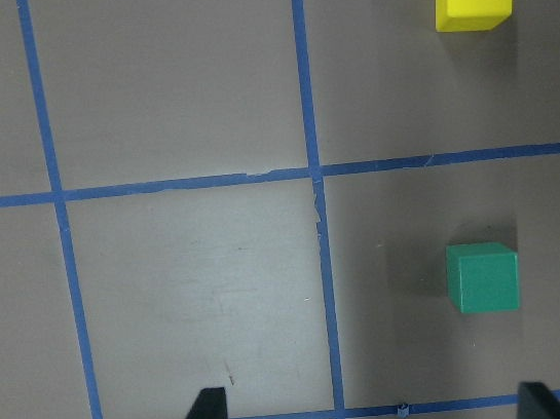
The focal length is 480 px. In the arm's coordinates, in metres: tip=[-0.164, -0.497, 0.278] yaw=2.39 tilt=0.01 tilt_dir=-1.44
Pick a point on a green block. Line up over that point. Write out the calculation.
Green block: pixel (483, 269)
Spot straight below the gripper: (349, 253)
Error right in the picture ≈ 0.109 m
Error up in the picture ≈ -0.007 m
Picture right, in the arm's axes = (cos(yaw), sin(yaw)) = (cos(2.39), sin(2.39)) = (-0.731, 0.683)
Picture up, in the arm's axes = (-sin(yaw), cos(yaw)) = (-0.683, -0.731)
Move = error right · picture right + error up · picture up = 0.109 · (-0.731, 0.683) + (-0.007) · (-0.683, -0.731) = (-0.075, 0.080) m
Goal = tip + move = (-0.164, -0.497) + (-0.075, 0.080) = (-0.239, -0.417) m
Distance to move = √((-0.075)² + 0.080²) = 0.110 m
Already lined up (within 0.02 m)? 0.110 ≥ 0.02, so no
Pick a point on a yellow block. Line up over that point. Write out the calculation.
Yellow block: pixel (471, 2)
Spot straight below the gripper: (349, 253)
Error right in the picture ≈ 0.095 m
Error up in the picture ≈ 0.202 m
Picture right, in the arm's axes = (cos(yaw), sin(yaw)) = (cos(2.39), sin(2.39)) = (-0.731, 0.683)
Picture up, in the arm's axes = (-sin(yaw), cos(yaw)) = (-0.683, -0.731)
Move = error right · picture right + error up · picture up = 0.095 · (-0.731, 0.683) + 0.202 · (-0.683, -0.731) = (-0.207, -0.083) m
Goal = tip + move = (-0.164, -0.497) + (-0.207, -0.083) = (-0.371, -0.580) m
Distance to move = √((-0.207)² + (-0.083)²) = 0.223 m
Already lined up (within 0.02 m)? 0.223 ≥ 0.02, so no
